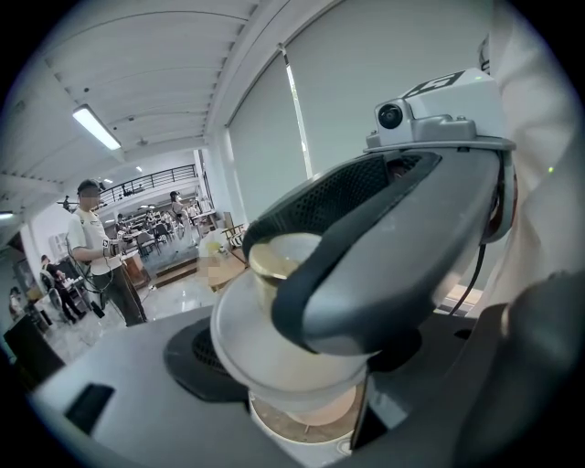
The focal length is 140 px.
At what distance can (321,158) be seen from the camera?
95.8cm

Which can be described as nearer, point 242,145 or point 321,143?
point 321,143

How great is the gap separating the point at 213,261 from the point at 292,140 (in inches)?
73.42

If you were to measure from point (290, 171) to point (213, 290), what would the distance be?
1.503 metres

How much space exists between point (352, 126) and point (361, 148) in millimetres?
157

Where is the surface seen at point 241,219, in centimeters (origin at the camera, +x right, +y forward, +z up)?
(-101.8, 258.9, 23.1)

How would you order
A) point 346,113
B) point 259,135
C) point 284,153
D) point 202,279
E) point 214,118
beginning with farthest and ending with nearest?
1. point 202,279
2. point 214,118
3. point 259,135
4. point 284,153
5. point 346,113

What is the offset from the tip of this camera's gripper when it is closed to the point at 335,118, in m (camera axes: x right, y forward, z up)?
(0.269, 0.647, 0.820)

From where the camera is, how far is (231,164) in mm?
2241

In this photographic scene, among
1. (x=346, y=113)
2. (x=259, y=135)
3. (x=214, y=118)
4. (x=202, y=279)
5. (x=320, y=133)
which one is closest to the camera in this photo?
(x=346, y=113)

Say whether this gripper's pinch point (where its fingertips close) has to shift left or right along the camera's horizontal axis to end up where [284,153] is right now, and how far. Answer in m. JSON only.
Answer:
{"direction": "left", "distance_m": 0.096}

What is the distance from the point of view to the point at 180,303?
1.618m

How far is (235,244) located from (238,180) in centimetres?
130.9

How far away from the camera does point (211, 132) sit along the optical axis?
2.173 metres

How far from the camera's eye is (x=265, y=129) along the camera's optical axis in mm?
1296

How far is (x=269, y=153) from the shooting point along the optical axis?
139.1 centimetres

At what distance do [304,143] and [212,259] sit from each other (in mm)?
1950

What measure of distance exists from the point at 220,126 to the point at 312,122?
2104 millimetres

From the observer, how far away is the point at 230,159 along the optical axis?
221.1cm

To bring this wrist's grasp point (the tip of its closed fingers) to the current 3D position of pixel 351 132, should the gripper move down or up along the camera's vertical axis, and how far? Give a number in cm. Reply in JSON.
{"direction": "up", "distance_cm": 67.7}

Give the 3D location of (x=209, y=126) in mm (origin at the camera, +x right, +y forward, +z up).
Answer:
(-1614, 2019, 2019)

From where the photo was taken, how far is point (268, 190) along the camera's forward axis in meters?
1.646

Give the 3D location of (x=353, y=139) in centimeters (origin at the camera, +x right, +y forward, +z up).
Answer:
(37.2, 73.4, 58.1)

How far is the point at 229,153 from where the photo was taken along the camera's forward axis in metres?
2.174

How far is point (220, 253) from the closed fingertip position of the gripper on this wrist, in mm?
2112

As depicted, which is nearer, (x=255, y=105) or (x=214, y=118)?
(x=255, y=105)
